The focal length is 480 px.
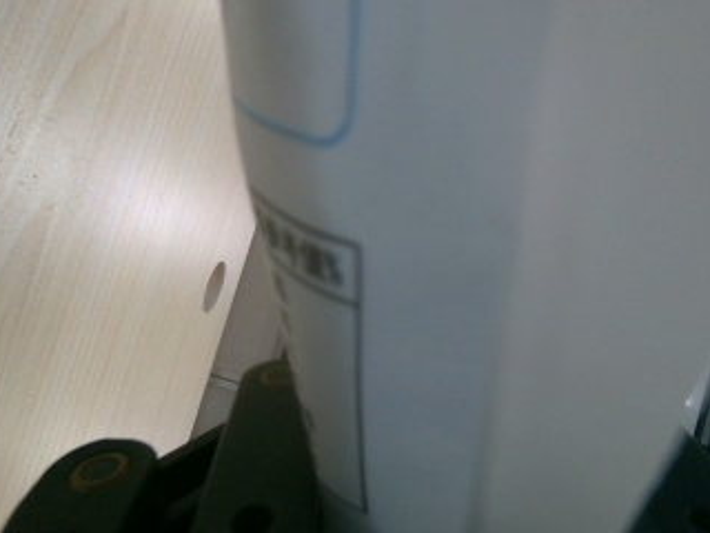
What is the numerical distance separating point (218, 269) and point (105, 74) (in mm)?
287

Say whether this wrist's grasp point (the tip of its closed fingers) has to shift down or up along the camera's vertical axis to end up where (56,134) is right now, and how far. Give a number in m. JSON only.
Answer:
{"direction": "up", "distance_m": 0.059}

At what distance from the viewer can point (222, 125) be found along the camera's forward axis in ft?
1.249

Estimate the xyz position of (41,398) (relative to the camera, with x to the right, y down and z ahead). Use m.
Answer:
(-0.153, 0.064, 0.237)

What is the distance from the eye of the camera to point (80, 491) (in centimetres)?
6.5

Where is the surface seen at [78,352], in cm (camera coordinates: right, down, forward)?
(-14.8, 4.6, 26.1)

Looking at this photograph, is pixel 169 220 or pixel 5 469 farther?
pixel 169 220

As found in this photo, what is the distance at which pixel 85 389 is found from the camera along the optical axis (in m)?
0.279

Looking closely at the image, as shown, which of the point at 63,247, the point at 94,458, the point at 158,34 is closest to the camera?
the point at 94,458

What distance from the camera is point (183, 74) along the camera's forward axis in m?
0.289

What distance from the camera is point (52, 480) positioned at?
67 millimetres

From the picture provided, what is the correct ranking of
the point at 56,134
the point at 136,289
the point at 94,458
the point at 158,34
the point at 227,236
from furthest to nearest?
1. the point at 227,236
2. the point at 136,289
3. the point at 158,34
4. the point at 56,134
5. the point at 94,458

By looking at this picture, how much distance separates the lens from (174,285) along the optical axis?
0.375m

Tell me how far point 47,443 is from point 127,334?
0.258 feet

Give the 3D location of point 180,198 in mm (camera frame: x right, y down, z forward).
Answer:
(-122, -47, 341)

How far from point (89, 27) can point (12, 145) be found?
0.060m

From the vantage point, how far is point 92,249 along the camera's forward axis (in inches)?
9.64

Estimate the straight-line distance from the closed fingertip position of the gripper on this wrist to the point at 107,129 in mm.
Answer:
187

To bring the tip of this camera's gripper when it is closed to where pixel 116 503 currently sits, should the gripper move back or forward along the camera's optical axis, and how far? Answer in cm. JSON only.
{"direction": "back", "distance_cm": 4.9}

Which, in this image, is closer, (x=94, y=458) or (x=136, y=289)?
(x=94, y=458)

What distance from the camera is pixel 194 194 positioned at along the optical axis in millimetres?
363

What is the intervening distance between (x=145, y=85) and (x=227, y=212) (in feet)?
0.714

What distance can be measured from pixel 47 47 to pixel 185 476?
172mm

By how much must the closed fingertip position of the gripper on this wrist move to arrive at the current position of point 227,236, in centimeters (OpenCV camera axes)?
(-14.0, -3.7, 37.6)

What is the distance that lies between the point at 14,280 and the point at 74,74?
86 mm

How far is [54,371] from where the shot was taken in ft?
0.795

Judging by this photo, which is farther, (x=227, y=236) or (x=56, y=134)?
(x=227, y=236)
